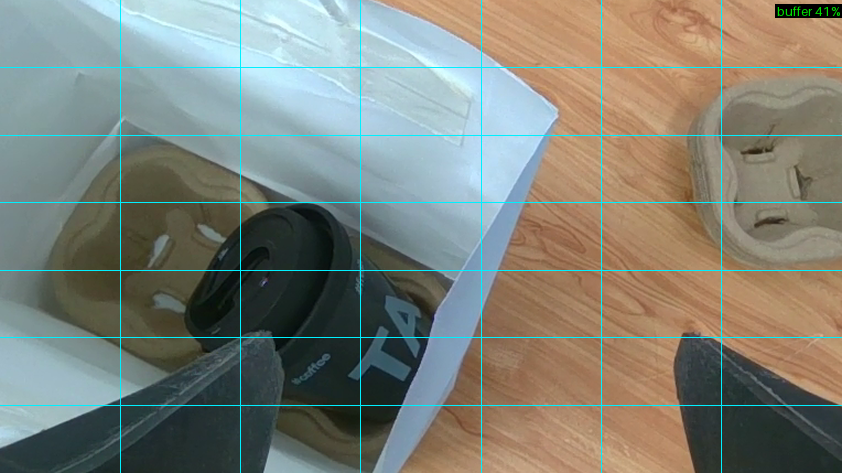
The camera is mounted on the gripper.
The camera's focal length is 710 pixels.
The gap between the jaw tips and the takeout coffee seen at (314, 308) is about 16 cm.
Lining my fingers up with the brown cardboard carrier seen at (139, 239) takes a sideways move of 19 cm left.
